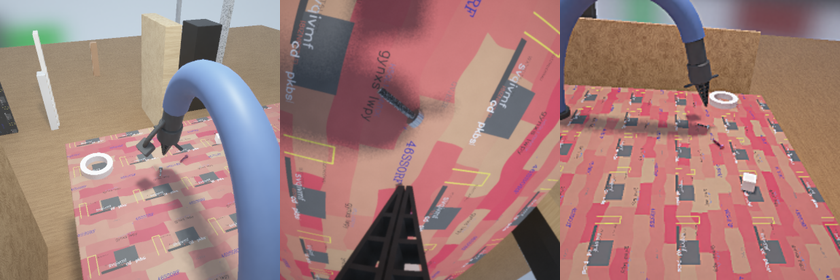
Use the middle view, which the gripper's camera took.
Question: How far away from the viewer does the surface at (x=557, y=5) sit?
Answer: 11.8 centimeters

Question: depth of the bolt @ (x=412, y=116)
Answer: 15.3 centimeters

Question: what is distance of the surface at (x=440, y=89) to the camera
Answer: 15.4 centimeters

Question: Tell me which of the surface at (x=558, y=132) and the surface at (x=501, y=112) is more distant from the lens.
Answer: the surface at (x=558, y=132)

Question: Find the distance between the surface at (x=352, y=245) and the camera.
Answer: 27.2 centimeters

Question: Does the surface at (x=322, y=268) fall at a range of less than 52 centimeters from the camera?
Answer: yes

Question: Less than 30 centimeters between the lens and the surface at (x=386, y=44)?
Answer: yes

